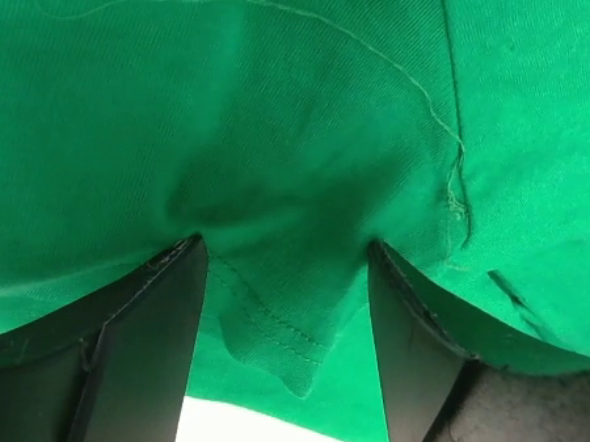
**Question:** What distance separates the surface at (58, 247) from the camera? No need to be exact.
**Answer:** 0.13m

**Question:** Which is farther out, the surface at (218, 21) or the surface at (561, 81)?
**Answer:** The surface at (561, 81)

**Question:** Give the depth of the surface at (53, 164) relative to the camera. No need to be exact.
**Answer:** 0.12m

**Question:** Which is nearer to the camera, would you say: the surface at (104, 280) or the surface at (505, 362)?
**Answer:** The surface at (505, 362)

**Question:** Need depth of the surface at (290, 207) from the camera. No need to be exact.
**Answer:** 0.15m

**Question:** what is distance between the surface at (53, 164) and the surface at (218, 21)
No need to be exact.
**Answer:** 0.05m

